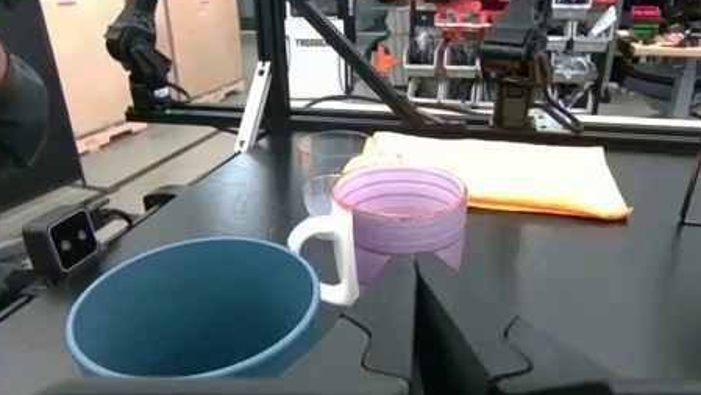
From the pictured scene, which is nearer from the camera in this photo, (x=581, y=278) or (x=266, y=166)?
(x=581, y=278)

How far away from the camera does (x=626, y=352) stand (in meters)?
0.322

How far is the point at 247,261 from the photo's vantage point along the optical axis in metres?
0.219

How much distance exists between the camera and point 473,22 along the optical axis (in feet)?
7.259

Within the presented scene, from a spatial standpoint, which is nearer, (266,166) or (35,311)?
(35,311)

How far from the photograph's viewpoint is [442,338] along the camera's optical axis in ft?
0.258

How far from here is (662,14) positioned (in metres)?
2.289

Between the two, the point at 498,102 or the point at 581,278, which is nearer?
the point at 581,278

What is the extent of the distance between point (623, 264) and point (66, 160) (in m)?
2.698

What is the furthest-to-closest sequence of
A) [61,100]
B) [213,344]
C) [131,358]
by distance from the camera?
[61,100], [213,344], [131,358]

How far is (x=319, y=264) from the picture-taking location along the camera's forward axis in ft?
1.414

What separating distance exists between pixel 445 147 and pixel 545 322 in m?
0.337

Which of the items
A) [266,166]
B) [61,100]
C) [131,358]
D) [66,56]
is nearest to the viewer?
[131,358]

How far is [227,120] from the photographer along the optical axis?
83.2cm

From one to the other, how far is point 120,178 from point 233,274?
2794 mm

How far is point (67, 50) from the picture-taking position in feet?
9.402

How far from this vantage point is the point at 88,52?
299.4cm

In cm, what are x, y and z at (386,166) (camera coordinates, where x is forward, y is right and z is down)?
(35.0, 2.5, -2.2)

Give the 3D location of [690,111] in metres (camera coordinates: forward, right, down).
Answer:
(2.255, 1.558, -0.393)

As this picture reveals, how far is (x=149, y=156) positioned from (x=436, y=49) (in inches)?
72.08

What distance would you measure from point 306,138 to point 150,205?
25.6 centimetres

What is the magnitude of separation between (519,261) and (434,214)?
0.565ft

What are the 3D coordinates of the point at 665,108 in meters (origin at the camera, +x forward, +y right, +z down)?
(2.397, 1.531, -0.432)
